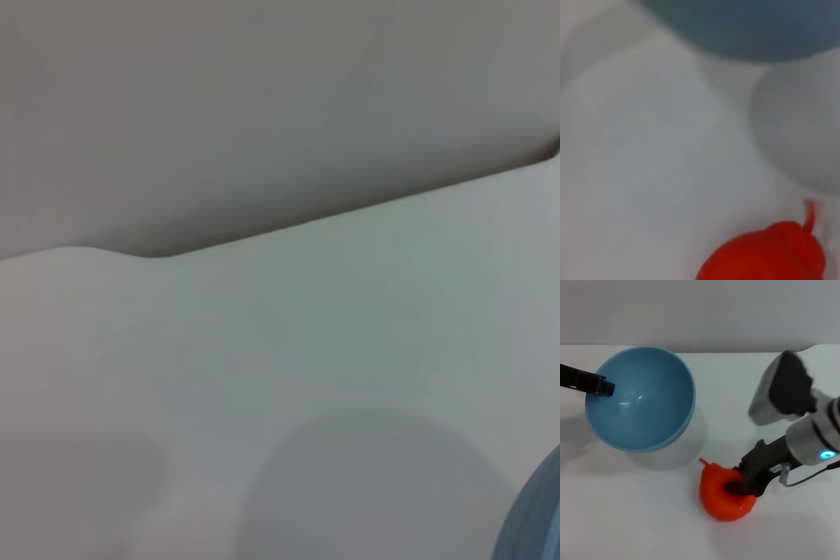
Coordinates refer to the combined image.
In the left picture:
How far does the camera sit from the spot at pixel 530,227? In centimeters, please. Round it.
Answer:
48 cm
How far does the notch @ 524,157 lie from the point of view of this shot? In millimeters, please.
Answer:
557 mm
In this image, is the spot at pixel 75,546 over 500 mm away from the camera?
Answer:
no
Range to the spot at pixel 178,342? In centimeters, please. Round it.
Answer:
38 cm
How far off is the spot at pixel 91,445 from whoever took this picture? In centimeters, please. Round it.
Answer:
34 cm
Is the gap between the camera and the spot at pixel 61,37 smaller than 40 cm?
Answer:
yes
